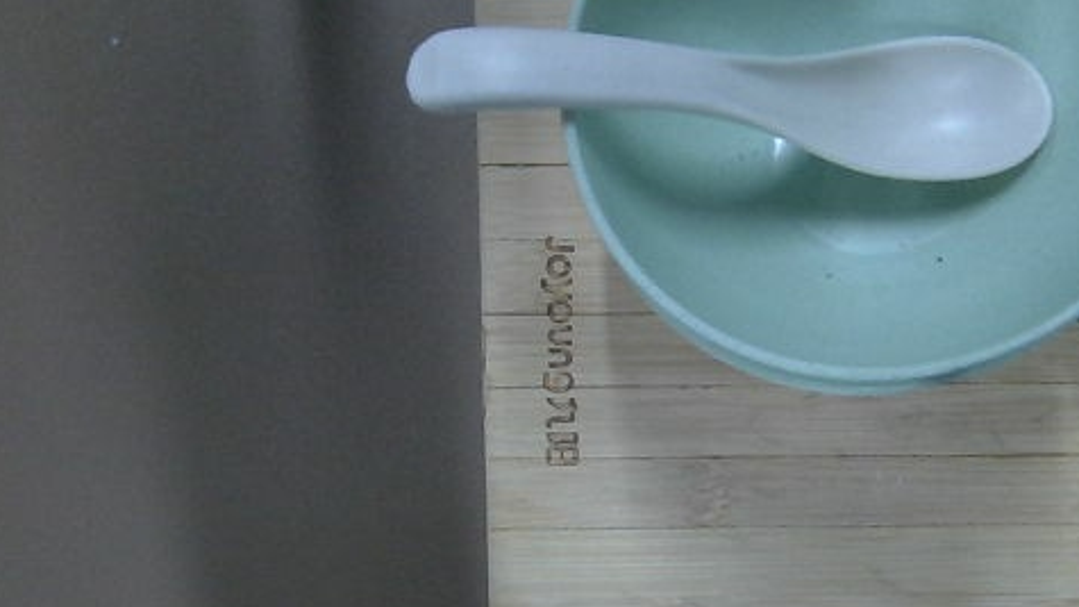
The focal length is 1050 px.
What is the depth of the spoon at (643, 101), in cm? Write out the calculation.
Real size ≈ 15.0 cm
Edge pixels: (411, 96), (1049, 110)
Size in the image = √((1049 − 411)² + (110 − 96)²) = 638 px
Distance = focal length × real size / size in the image = 1050 × 15.0 / 638 = 24.7 cm
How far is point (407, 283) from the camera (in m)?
0.33
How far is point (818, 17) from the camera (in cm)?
26.9
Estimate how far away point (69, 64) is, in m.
0.33
